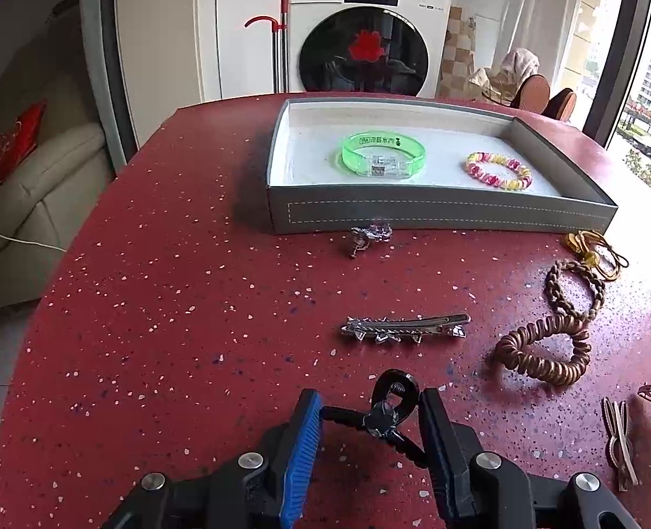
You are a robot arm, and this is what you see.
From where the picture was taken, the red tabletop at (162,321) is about seventeen centimetres away.
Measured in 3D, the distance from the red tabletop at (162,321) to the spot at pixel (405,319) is fourteen centimetres.
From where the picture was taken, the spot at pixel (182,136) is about thirty-nine centimetres away.
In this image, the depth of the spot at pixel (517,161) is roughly thirty-two centimetres.
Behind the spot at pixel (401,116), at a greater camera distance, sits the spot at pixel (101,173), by sixty centimetres.
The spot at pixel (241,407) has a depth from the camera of fourteen centimetres.
